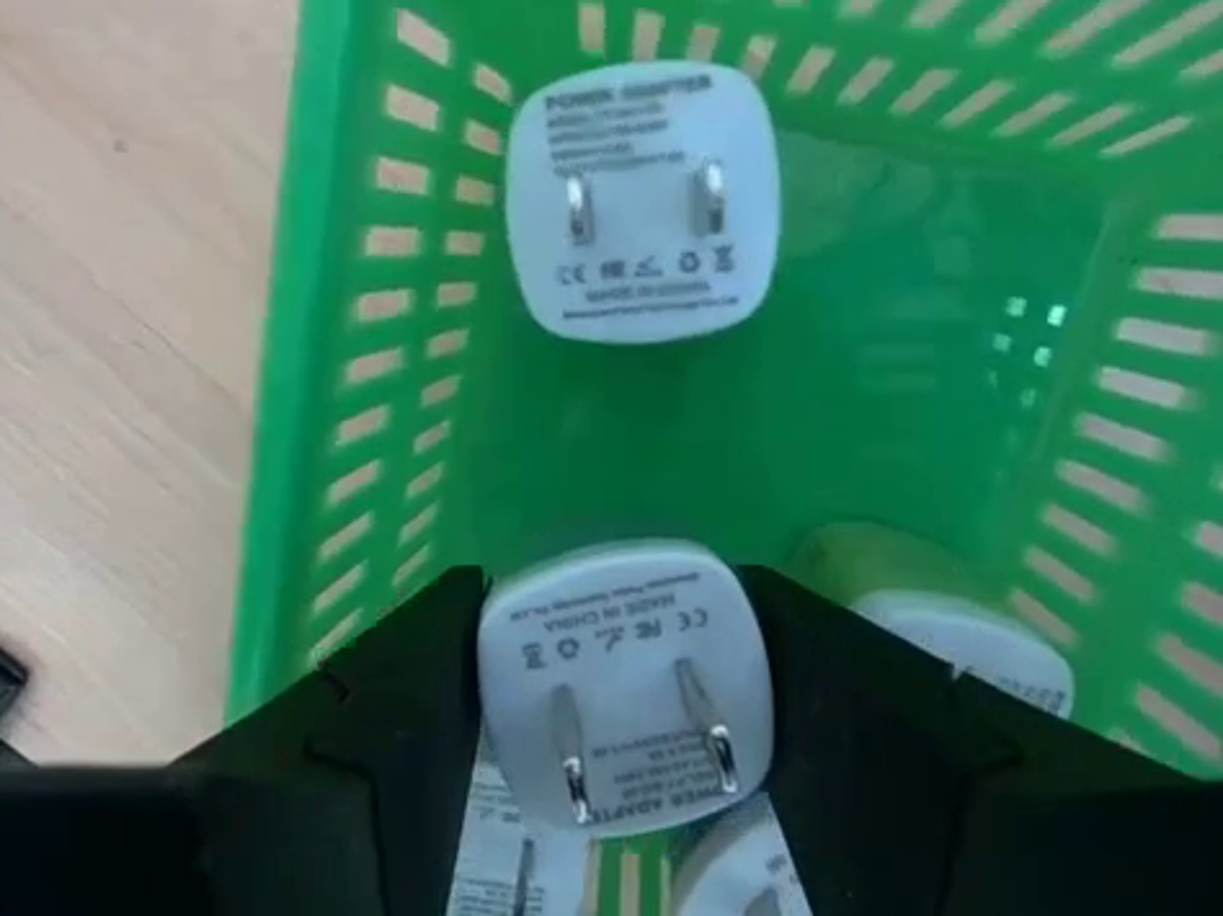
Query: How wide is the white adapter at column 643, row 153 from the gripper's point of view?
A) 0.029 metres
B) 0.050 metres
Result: A
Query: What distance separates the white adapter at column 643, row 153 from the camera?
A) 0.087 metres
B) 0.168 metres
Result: A
